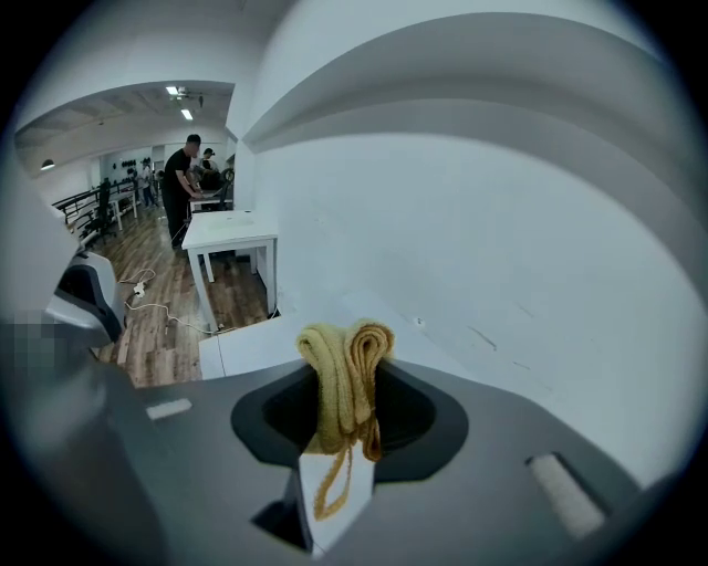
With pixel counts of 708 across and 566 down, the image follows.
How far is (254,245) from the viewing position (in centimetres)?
102.6

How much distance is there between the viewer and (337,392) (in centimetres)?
8.4

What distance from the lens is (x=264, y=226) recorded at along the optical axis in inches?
45.31

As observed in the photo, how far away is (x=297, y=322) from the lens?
0.783ft

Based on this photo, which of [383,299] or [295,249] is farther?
[295,249]

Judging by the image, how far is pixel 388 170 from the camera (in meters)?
0.382

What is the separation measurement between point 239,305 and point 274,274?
60.4cm

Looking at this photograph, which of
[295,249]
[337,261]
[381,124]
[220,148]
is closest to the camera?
[381,124]

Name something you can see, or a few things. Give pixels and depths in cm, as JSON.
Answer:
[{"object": "cloth", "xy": [345, 380], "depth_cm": 8.2}]

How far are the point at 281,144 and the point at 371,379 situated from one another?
128.3 centimetres

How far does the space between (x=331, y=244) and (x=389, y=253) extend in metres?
0.268

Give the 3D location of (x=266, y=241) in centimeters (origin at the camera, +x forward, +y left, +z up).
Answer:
(106.2, 59.5, 25.7)

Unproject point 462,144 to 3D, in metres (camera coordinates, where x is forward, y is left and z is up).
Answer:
(0.241, -0.220, 0.268)

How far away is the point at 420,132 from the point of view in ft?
0.963

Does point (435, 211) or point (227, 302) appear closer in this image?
point (435, 211)

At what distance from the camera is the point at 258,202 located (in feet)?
4.596

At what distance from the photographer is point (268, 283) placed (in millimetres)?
1267

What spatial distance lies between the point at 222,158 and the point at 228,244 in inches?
199.85
